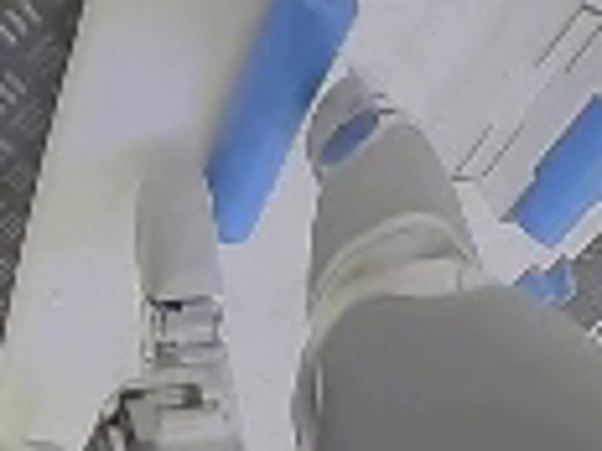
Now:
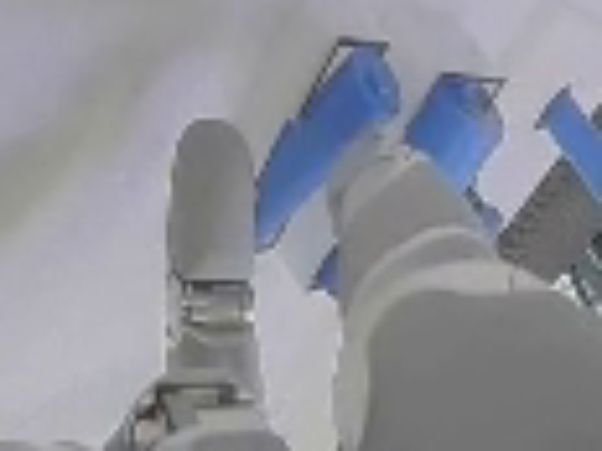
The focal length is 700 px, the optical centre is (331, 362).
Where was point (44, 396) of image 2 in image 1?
[276, 275]
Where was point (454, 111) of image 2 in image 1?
out of view
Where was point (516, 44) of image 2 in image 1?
out of view
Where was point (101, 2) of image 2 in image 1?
out of view
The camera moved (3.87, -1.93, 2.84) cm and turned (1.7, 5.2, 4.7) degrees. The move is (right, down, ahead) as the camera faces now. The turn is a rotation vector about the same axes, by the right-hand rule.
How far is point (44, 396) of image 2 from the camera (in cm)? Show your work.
Match in image 1: (276, 275)
Lens distortion: too large to triangulate
Depth: about 17.3 cm
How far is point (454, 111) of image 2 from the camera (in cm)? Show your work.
Match in image 1: out of view, so can't triangulate
Depth: about 17.8 cm
